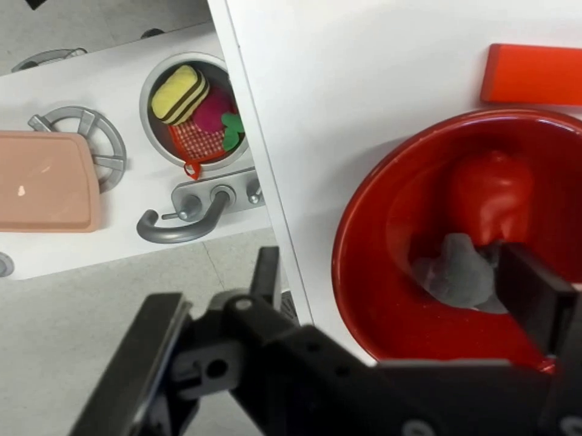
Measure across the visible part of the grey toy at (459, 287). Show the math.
Physical size ~ 3.4 cm
Edge pixels: (444, 303), (488, 260)
Size in pixels = sqrt((488 - 444)**2 + (303 - 260)**2) = 62 px
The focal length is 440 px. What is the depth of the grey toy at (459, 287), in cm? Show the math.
Depth = focal length * physical size / size in pixels = 440 * 3.4 / 62 = 24.1 cm
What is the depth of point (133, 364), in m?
0.094
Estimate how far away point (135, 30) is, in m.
0.995
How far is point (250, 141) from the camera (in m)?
0.252
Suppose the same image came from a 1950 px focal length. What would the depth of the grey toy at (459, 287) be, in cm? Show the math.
Depth = focal length * physical size / size in pixels = 1950 * 3.4 / 62 = 106.9 cm
